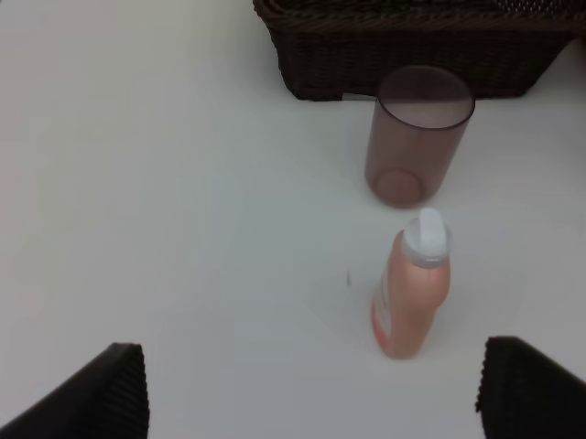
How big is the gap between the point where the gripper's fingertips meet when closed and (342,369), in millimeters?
274

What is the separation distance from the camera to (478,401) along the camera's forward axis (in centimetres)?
37.8

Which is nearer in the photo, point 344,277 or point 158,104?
point 344,277

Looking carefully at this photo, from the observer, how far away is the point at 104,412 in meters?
0.100

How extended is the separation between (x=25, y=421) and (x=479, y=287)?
1.264 ft

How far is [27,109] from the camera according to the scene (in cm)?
51.1

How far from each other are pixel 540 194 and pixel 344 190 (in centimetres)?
16.8

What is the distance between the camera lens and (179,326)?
1.308 ft

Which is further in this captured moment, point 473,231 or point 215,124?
point 215,124

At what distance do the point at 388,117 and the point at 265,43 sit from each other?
0.801 ft

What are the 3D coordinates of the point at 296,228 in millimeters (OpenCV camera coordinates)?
(-2, 4, 451)

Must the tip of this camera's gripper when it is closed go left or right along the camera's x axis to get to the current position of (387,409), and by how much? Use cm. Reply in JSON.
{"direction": "right", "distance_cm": 5.6}

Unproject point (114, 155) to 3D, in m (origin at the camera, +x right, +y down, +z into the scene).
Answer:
(-0.159, -0.059, 0.485)

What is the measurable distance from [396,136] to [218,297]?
175mm

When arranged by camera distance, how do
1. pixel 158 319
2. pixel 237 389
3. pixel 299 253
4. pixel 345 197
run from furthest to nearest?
pixel 345 197 → pixel 299 253 → pixel 158 319 → pixel 237 389

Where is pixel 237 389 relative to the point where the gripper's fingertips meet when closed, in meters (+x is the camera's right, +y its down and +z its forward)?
(-0.044, 0.082, 0.252)

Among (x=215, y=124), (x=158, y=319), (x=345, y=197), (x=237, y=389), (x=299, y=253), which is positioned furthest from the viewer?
(x=215, y=124)

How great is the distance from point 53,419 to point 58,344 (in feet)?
1.082

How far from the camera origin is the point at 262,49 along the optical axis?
22.52 inches

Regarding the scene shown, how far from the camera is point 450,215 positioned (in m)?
0.465

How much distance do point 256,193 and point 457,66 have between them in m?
0.210

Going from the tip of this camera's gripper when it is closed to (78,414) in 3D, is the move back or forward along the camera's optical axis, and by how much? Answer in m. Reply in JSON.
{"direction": "back", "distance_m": 0.033}

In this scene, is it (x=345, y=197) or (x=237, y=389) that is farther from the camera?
(x=345, y=197)

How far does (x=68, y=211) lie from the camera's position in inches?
17.74

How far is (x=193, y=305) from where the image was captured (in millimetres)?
408

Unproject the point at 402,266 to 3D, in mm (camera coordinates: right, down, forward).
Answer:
(58, 24, 308)

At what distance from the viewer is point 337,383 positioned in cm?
38.1
